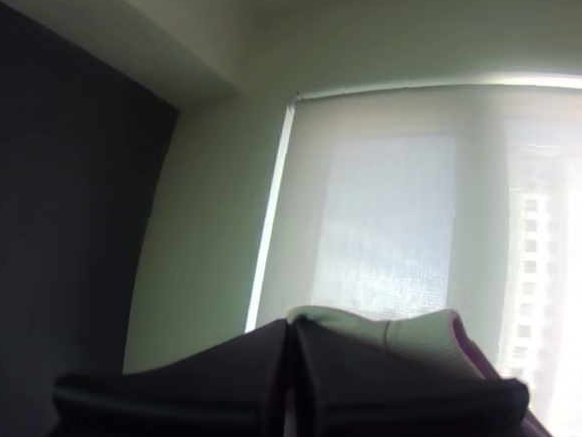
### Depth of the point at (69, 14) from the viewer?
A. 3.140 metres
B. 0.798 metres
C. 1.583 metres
B.

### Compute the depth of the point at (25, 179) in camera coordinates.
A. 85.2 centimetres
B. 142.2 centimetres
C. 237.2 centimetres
A.

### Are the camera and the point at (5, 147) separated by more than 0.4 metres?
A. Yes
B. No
A.

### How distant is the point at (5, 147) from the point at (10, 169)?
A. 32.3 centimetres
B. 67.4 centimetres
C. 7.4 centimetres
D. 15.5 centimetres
C.

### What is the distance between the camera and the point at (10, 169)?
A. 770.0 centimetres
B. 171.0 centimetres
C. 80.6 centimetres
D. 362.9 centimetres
C.

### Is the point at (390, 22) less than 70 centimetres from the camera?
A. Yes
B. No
B.

